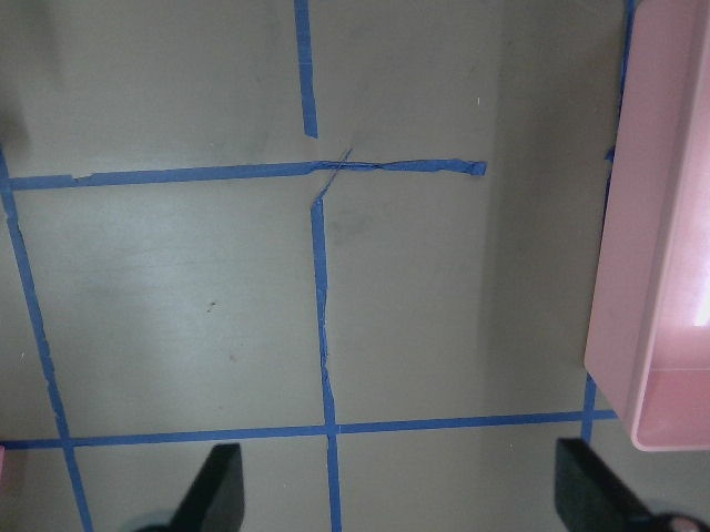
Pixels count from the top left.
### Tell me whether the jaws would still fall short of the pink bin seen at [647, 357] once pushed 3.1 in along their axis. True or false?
True

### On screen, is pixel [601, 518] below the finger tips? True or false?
True

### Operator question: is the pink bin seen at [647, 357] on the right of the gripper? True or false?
True

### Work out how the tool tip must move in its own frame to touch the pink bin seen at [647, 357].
Right by 7.1 in; down by 0.9 in; forward by 7.3 in

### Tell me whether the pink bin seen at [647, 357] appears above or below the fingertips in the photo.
Above

